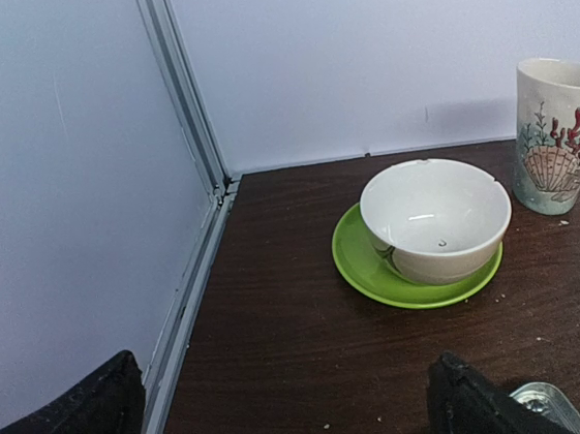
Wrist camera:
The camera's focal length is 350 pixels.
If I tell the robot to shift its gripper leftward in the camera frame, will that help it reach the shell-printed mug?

no

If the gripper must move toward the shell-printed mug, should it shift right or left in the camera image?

right

